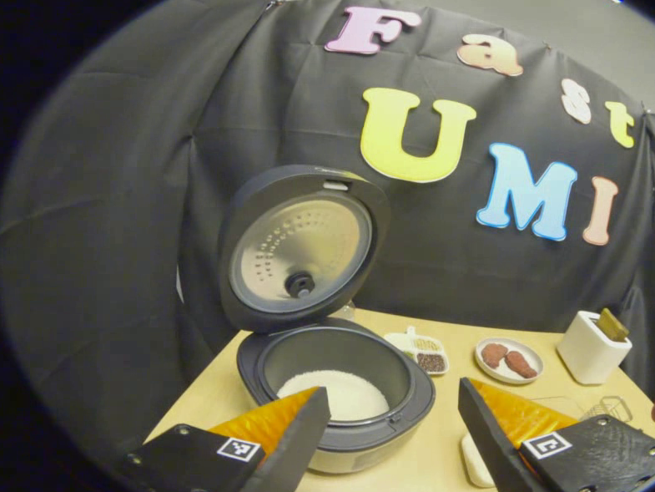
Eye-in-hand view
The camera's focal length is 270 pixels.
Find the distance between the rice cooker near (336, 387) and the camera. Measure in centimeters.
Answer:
Approx. 39.9 centimeters
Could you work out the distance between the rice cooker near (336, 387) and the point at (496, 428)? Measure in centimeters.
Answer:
Approx. 38.8 centimeters
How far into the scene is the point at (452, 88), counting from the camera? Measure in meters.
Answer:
Approx. 0.686 meters
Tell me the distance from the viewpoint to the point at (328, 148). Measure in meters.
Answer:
Approx. 0.778 meters
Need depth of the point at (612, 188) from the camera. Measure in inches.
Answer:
Approx. 23.7 inches
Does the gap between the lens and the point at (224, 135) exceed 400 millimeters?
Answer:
Yes
